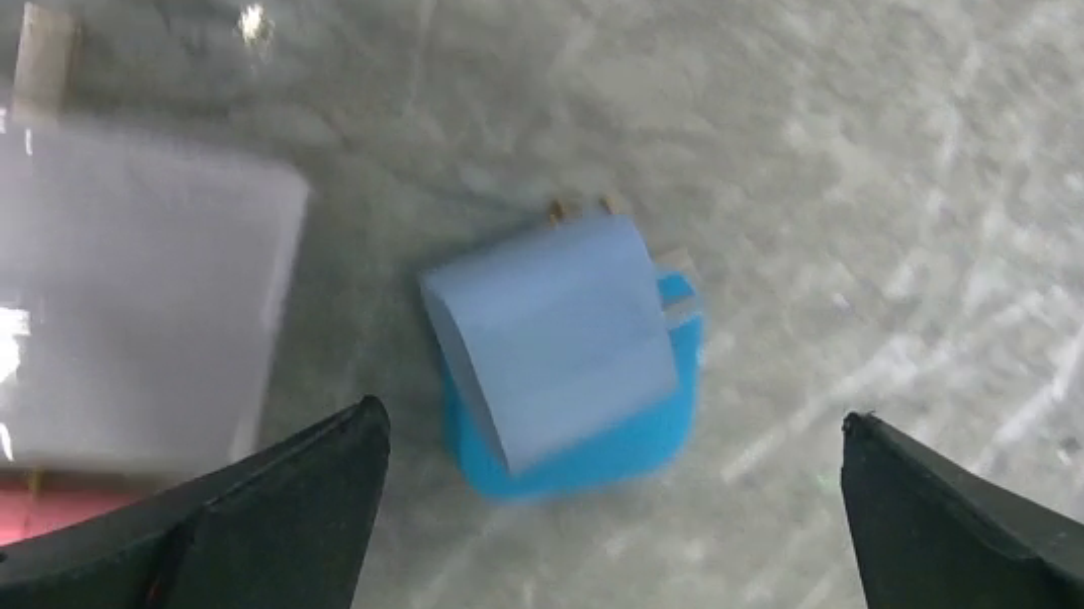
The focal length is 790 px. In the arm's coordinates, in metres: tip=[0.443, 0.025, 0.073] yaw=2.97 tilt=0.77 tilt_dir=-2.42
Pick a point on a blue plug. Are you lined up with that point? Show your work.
Blue plug: pixel (569, 359)
Where the gripper would land, going straight down: (577, 400)
Error right in the picture ≈ -0.002 m
Error up in the picture ≈ 0.009 m
Picture right, in the arm's axes = (cos(yaw), sin(yaw)) = (cos(2.97), sin(2.97)) = (-0.985, 0.171)
Picture up, in the arm's axes = (-sin(yaw), cos(yaw)) = (-0.171, -0.985)
Move = error right · picture right + error up · picture up = -0.002 · (-0.985, 0.171) + 0.009 · (-0.171, -0.985) = (0.000, -0.009) m
Target = tip + move = (0.443, 0.025) + (0.000, -0.009) = (0.443, 0.016) m
Length of the move = √(0.000² + (-0.009)²) = 0.009 m
Lined up (within 0.02 m)? 0.009 < 0.02, so yes
